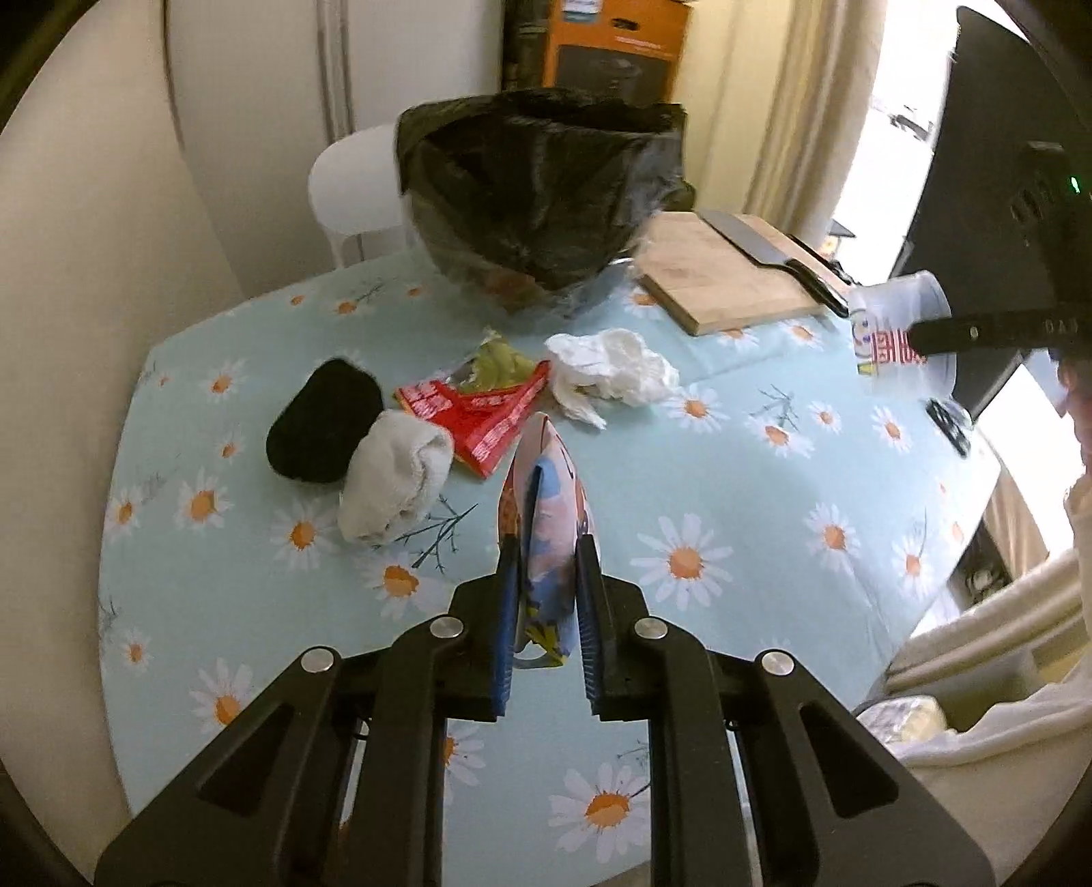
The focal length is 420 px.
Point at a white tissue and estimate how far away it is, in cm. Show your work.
Pixel: (615, 364)
Endpoints: (551, 385), (676, 370)
Span in the image = sqrt((676 - 551)**2 + (385 - 370)**2) = 126 px
Real span ~ 9.2 cm
Distance = focal length * real span / span in the image = 420 * 9.2 / 126 = 30.7 cm
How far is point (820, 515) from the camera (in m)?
0.270
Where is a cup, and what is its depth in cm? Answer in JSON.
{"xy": [885, 309], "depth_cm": 19.2}
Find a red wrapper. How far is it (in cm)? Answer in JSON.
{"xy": [483, 423], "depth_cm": 26.9}
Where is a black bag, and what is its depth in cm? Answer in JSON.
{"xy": [532, 192], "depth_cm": 23.4}
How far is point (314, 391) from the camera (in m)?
0.238
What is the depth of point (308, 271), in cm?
118.1
